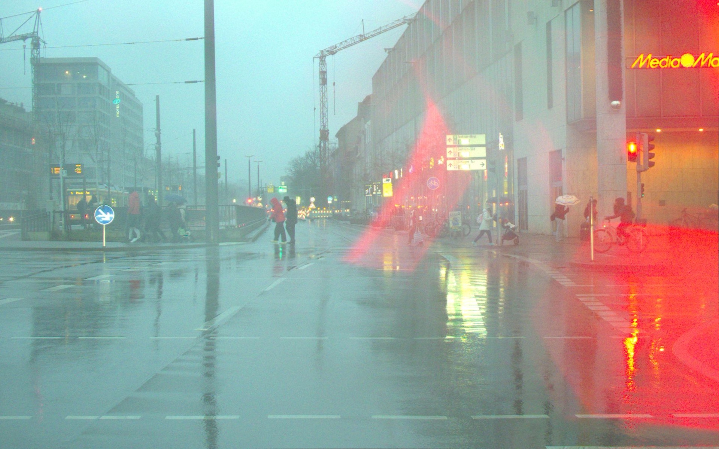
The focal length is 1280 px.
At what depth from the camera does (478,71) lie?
5712 cm

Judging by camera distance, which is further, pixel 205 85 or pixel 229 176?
pixel 229 176

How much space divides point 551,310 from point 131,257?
910 inches

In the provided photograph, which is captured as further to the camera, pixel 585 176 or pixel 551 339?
pixel 551 339

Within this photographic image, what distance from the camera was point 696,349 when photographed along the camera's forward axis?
13088 millimetres

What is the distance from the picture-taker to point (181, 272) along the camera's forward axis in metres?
40.3

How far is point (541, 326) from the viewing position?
57.0 metres

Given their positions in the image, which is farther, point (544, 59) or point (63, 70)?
point (544, 59)

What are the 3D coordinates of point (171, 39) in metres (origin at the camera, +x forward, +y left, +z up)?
(40.03, 5.78, 5.60)

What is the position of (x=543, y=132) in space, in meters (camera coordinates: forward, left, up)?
(58.53, -8.52, 3.98)

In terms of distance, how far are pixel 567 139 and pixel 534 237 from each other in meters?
5.65

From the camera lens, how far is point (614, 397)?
1803 inches

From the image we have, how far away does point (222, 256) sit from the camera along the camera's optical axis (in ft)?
133

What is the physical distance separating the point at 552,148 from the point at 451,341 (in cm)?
965

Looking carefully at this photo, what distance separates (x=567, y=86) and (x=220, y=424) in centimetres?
4617

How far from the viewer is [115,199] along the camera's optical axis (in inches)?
1577

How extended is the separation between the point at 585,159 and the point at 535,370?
10553 millimetres

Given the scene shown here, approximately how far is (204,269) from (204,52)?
677 centimetres

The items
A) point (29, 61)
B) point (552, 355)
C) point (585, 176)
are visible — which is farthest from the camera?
point (552, 355)

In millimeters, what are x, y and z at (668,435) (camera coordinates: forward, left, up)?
(8259, -2004, -1378)

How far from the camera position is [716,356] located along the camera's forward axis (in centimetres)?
1227

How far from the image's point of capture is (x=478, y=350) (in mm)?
57312

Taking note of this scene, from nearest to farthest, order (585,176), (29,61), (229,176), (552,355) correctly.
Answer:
(29,61)
(229,176)
(585,176)
(552,355)
